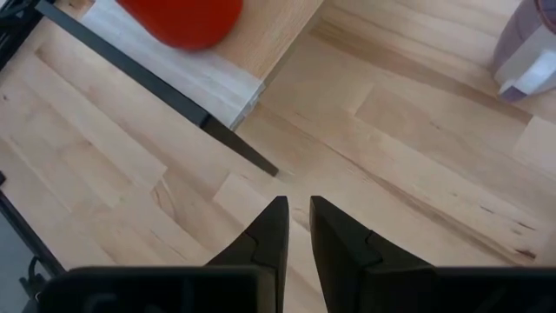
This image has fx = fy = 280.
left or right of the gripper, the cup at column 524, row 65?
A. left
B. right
B. right
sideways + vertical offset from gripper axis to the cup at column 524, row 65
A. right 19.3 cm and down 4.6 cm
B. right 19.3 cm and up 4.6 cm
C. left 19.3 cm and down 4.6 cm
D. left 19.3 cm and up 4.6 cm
B. right 19.3 cm and up 4.6 cm
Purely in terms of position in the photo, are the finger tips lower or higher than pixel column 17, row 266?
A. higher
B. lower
A. higher
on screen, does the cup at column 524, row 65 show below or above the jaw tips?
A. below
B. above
B. above
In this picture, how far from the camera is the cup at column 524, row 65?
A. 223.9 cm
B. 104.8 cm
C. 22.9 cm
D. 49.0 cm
C. 22.9 cm
